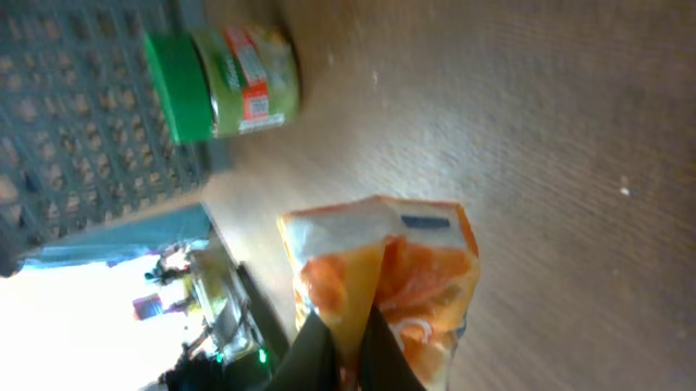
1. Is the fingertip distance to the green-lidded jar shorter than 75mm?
Nope.
